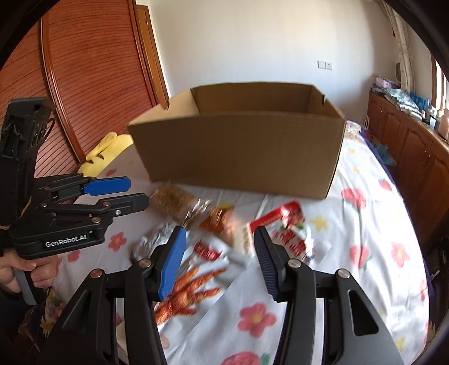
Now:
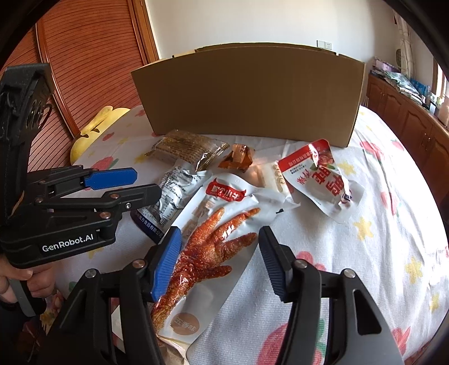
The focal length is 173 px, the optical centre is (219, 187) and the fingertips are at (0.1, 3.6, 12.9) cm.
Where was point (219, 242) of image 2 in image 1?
[191, 291]
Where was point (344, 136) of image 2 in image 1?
[322, 191]
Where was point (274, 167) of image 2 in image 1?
[245, 230]
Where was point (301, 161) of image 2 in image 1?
[271, 222]
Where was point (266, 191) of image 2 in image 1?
[235, 252]
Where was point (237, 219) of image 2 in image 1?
[207, 276]
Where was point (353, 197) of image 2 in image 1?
[315, 256]
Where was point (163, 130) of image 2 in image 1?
[158, 177]
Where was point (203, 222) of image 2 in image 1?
[183, 275]
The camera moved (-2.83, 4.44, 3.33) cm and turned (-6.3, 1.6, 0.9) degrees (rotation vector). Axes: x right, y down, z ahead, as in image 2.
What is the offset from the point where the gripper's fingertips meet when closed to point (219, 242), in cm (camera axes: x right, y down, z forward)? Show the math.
Match in image 1: (191, 291)
Lens distortion: too large to triangulate
Depth by eye: about 11.0 cm
Right of the camera = (x - centre x) * depth / focal length = (219 - 219) * 11.0 / 173 = 0.0 cm
Down from the camera = (y - centre y) * depth / focal length = (242 - 187) * 11.0 / 173 = 3.5 cm
Offset = (right, down, depth) - fingertips = (0.0, 3.5, 11.0) - (0.1, 3.6, 12.9) = (-0.1, -0.1, -1.9) cm
If I closed now, would that point be between the fingertips? yes
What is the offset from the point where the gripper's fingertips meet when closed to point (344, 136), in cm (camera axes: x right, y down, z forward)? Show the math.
Match in image 1: (322, 191)
Lens distortion: too large to triangulate
Depth by eye: about 17.1 cm
Right of the camera: about 15.9 cm
Down from the camera: about -6.5 cm
Offset = (right, down, depth) - fingertips = (15.9, -6.5, 17.1) - (0.1, 3.6, 12.9) = (15.8, -10.1, 4.2) cm
If I closed now, would that point be between the fingertips? no
